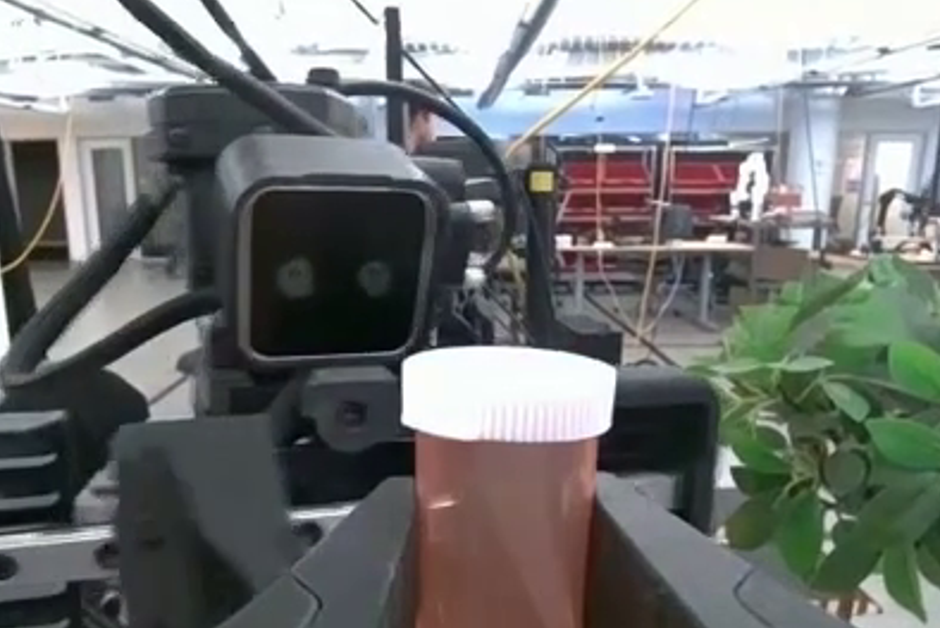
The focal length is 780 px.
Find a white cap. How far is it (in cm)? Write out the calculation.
Position in the image: (509, 395)
Opposite edges: (404, 395), (614, 395)
Apparent span = 614 − 404 = 210 px
Actual span ≈ 2.5 cm
Depth = focal length × actual span / apparent span = 780 × 2.5 / 210 = 9.3 cm
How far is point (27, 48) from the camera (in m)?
4.510
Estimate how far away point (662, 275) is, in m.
5.033
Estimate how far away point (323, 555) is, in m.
0.080
